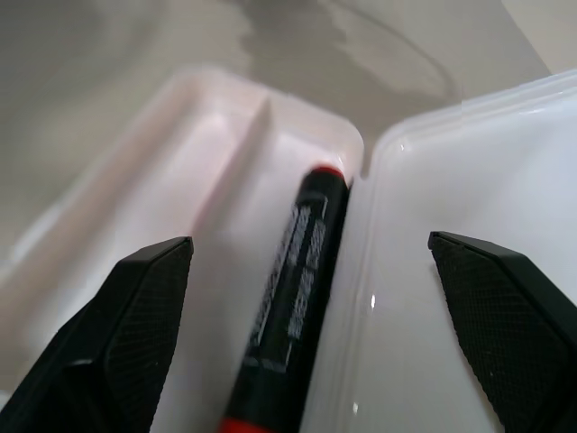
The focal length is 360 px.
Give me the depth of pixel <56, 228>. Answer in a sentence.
The camera sees pixel <56, 228> at a depth of 120 mm.
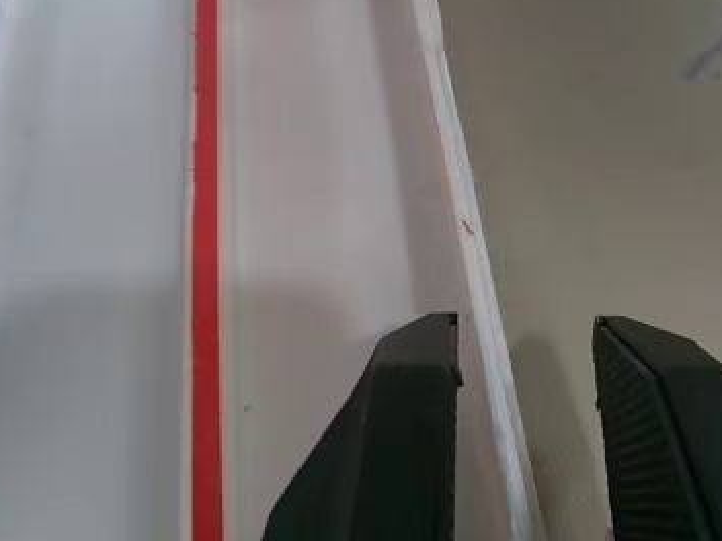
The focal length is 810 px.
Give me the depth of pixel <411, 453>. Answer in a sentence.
The camera sees pixel <411, 453> at a depth of 68 mm.
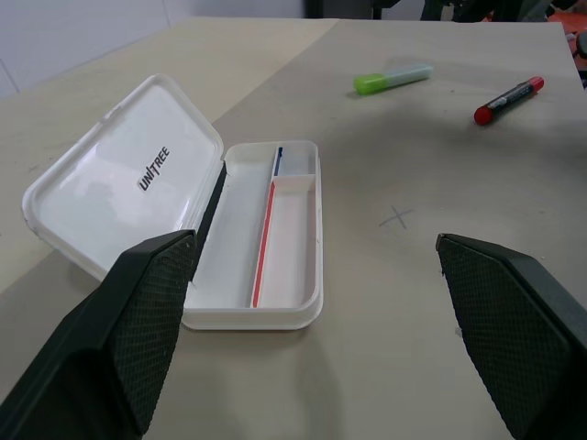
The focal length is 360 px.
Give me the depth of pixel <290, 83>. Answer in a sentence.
The camera sees pixel <290, 83> at a depth of 492 mm.
